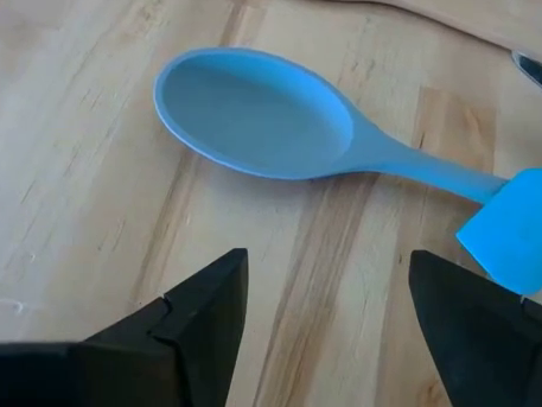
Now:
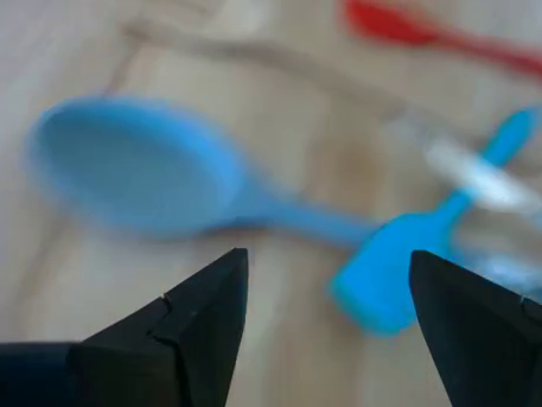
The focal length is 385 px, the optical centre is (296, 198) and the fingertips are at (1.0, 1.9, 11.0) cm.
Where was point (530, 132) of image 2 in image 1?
out of view
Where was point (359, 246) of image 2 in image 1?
[479, 202]
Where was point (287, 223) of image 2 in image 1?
[402, 175]
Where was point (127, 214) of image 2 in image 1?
[246, 161]
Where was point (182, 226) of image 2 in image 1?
[296, 175]
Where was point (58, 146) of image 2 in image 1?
[180, 96]
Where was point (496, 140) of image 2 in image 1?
out of view
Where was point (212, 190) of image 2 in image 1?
[325, 141]
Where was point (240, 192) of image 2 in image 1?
[352, 144]
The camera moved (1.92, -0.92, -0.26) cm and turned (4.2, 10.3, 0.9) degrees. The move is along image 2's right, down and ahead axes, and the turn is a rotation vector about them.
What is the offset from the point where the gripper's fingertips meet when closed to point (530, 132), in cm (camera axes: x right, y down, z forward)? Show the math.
Same point in image 1: out of view, so can't triangulate
Depth by eye ~ 25.5 cm
Right of the camera ~ 15.7 cm
Down from the camera ~ -4.4 cm
From the fingertips = (right, down, depth) - fingertips = (15.7, -4.4, 25.5) - (1.0, 1.9, 11.0) = (14.7, -6.3, 14.5) cm
Would the fingertips close on that exact spot? no
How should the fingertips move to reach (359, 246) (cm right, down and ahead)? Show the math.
Same point in image 1: (479, 202)
Lens distortion: small
Without the rotation = (479, 202) rotated by (-4.2, -10.3, -0.9) degrees = (401, 227)
Parallax in x = 401 - 359 = 42 px
Pixels from centre = 401 - 296 = 105 px
Depth = (focal length * move right - pixels from centre * move ahead) / parallax = (385 * 1.92 - 105 * (-0.26)) / 42 = (739.2 - (-27.3)) / 42 = 766.5 / 42 = 18.2 cm
Right of the camera = (x - centre x) * depth / focal length = (359 - 296) * 18.2 / 385 = 3.0 cm
Down from the camera = (y - centre y) * depth / focal length = (246 - 198) * 18.2 / 385 = 2.3 cm
From the fingertips = (right, down, depth) - fingertips = (3.0, 2.3, 18.2) - (1.0, 1.9, 11.0) = (2.0, 0.4, 7.2) cm
Would the fingertips close on that exact spot? no
